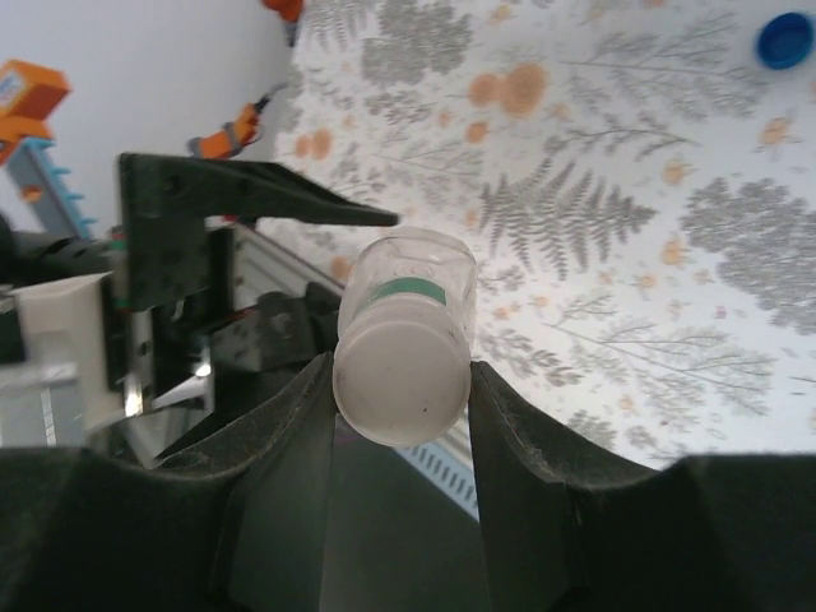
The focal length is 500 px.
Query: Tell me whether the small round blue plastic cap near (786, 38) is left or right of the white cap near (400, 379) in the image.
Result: Right.
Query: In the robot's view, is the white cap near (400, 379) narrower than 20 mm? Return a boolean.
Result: False
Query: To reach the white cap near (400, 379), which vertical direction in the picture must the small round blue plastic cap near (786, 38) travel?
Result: Down.
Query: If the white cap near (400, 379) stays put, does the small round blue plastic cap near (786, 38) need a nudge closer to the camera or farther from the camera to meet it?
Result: Closer.
